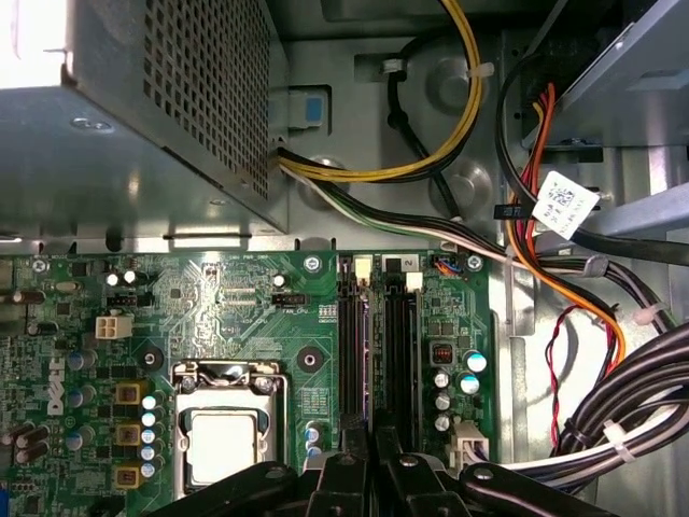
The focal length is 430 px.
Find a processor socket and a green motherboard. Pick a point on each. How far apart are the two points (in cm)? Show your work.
Processor socket: pixel (230, 403), depth ≈ 18.8 cm
Green motherboard: pixel (106, 334), depth ≈ 19.2 cm
Gap across the image ≈ 6.5 cm
Depth gap = 19.2 − 18.8 = 0.4 cm
Distance = √(gap across the image² + depth gap²) = √(6.5² + 0.4²) = 6.5 cm
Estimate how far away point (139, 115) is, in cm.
7.5
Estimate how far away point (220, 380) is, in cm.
19.0
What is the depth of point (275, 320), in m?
0.19
